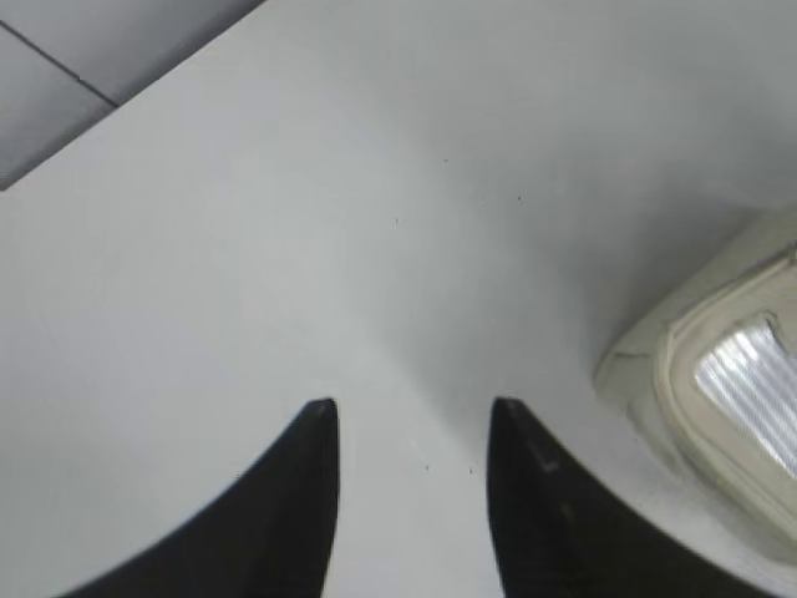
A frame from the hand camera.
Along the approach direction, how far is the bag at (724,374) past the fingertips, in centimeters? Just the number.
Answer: 12.8
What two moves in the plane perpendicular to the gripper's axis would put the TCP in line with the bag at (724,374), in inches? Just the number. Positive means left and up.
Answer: [-5.3, -2.3]
